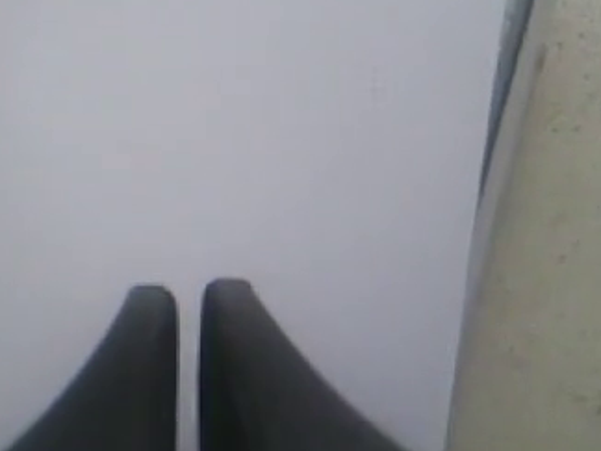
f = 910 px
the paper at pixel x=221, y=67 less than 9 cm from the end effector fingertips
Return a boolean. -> True
